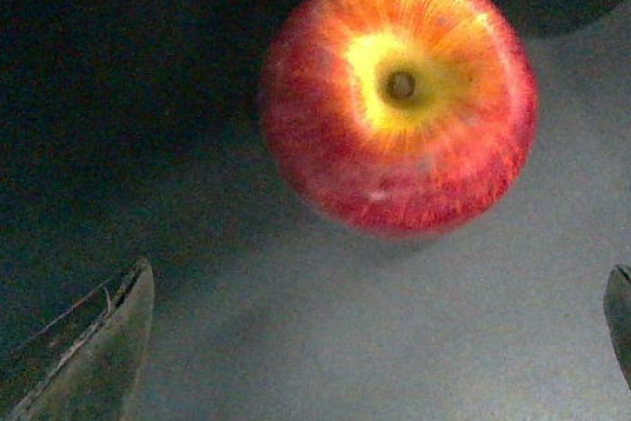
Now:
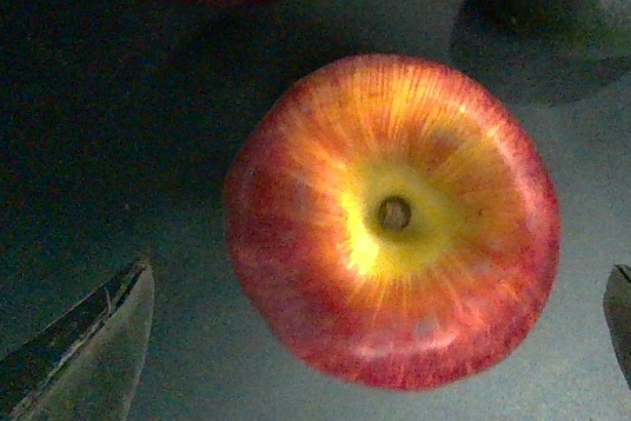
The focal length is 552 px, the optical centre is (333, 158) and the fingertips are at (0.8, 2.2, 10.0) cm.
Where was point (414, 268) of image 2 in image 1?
[416, 122]
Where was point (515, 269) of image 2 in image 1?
[498, 124]
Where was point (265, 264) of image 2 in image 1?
[294, 117]
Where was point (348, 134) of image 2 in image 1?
[366, 15]
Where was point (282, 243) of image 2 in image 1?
[309, 100]
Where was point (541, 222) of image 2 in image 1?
[521, 92]
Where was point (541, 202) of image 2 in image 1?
[521, 75]
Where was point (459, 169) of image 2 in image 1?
[455, 44]
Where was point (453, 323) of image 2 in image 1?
[446, 166]
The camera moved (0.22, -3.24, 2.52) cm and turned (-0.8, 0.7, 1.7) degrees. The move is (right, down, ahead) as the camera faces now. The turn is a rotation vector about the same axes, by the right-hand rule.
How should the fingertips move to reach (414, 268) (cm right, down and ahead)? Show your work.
Match in image 1: (416, 122)
Lens distortion: small
With the camera's turn undone = (416, 122) rotated by (0.8, -0.7, -1.7) degrees = (408, 112)
Shift in y = 112 - 268 = -156 px
Pixels from centre = 112 - 158 = -46 px
Depth = (focal length * move down - pixels from centre * move ahead) / shift = (552 * (-3.24) - (-46) * 2.52) / (-156) = (-1788.48 - (-115.92)) / (-156) = -1672.56 / (-156) = 10.7 cm
Right of the camera = (x - centre x) * depth / focal length = (414 - 333) * 10.7 / 552 = 1.6 cm
Down from the camera = (y - centre y) * depth / focal length = (268 - 158) * 10.7 / 552 = 2.1 cm
Offset = (right, down, depth) - fingertips = (1.6, 2.1, 10.7) - (0.8, 2.2, 10.0) = (0.8, -0.1, 0.7) cm
If I closed now, would that point be between the fingertips? maybe
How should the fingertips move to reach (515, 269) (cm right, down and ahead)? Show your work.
Match in image 1: (498, 124)
Lens distortion: small
With the camera's turn undone = (498, 124) rotated by (0.8, -0.7, -1.7) degrees = (490, 112)
Shift in y = 112 - 269 = -157 px
Pixels from centre = 112 - 158 = -46 px
Depth = (focal length * move down - pixels from centre * move ahead) / shift = (552 * (-3.24) - (-46) * 2.52) / (-157) = (-1788.48 - (-115.92)) / (-157) = -1672.56 / (-157) = 10.7 cm
Right of the camera = (x - centre x) * depth / focal length = (515 - 333) * 10.7 / 552 = 3.5 cm
Down from the camera = (y - centre y) * depth / focal length = (269 - 158) * 10.7 / 552 = 2.2 cm
Offset = (right, down, depth) - fingertips = (3.5, 2.2, 10.7) - (0.8, 2.2, 10.0) = (2.7, 0.0, 0.7) cm
If I closed now, would that point be between the fingertips? maybe
